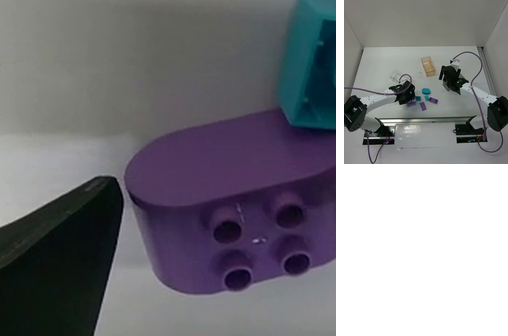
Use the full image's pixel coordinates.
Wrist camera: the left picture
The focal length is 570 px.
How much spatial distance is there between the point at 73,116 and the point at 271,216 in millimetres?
65

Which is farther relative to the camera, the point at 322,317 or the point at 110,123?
the point at 322,317

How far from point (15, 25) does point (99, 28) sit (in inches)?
0.83

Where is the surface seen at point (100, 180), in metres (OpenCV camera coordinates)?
(-0.017, 0.003, 0.153)

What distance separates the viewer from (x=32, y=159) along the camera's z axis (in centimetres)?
17.6

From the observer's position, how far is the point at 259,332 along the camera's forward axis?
8.80 inches

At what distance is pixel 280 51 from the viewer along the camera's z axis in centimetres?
16.1

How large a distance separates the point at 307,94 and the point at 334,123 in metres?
0.011

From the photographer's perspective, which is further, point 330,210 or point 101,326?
point 101,326

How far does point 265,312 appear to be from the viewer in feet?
0.714

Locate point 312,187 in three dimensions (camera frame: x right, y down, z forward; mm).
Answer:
(37, 5, 143)

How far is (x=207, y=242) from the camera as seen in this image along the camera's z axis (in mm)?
148

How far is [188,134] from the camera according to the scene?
16.8cm

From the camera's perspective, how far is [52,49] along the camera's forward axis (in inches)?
6.23

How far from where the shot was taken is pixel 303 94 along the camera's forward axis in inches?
5.84

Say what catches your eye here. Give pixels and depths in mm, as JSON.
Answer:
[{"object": "rounded purple brick", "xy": [241, 209], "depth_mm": 143}]

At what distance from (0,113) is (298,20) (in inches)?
3.41
